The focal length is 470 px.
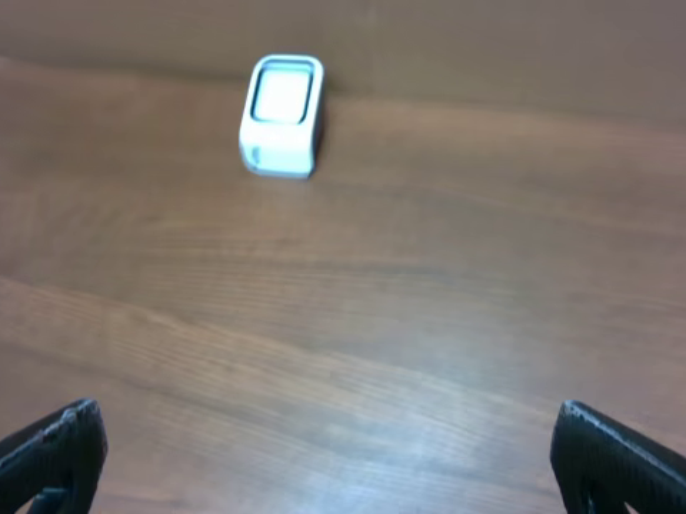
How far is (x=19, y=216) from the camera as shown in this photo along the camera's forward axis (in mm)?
602

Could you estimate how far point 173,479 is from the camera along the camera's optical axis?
42.0 centimetres

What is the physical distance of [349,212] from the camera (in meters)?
0.555

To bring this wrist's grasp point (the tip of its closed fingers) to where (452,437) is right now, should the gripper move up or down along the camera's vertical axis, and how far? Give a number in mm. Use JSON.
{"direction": "down", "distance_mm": 128}

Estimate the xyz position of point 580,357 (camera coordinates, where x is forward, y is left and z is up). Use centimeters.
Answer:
(44.5, -22.5, -9.5)

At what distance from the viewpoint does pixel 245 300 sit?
0.507 metres

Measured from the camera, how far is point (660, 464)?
0.068m

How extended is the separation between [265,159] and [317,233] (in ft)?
0.395

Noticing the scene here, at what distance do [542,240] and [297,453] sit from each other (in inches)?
13.29

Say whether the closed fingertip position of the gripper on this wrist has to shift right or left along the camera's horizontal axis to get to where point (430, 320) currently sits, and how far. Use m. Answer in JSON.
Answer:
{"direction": "right", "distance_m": 0.093}

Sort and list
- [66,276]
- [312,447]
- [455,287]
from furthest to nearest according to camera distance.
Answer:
1. [66,276]
2. [455,287]
3. [312,447]

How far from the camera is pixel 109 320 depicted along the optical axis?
51.0 cm

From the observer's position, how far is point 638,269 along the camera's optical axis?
48.6 centimetres

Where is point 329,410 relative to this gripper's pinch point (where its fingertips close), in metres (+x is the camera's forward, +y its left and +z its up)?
(0.345, 0.010, -0.111)

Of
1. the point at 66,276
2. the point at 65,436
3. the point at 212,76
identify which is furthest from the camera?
the point at 212,76

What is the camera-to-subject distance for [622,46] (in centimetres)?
51.2

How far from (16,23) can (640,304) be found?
3.189 ft

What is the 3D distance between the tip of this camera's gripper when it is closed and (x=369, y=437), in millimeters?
356

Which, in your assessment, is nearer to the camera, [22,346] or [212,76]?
[22,346]

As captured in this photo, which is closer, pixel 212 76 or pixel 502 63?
pixel 502 63

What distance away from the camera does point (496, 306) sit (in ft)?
1.569

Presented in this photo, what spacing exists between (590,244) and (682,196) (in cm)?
12.6

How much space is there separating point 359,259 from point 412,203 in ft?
0.318

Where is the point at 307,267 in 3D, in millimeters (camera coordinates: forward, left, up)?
(522, 40, -12)

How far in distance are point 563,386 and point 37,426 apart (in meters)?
0.448

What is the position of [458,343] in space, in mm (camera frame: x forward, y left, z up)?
(463, -113, -85)

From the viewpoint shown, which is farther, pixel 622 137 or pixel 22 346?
pixel 622 137
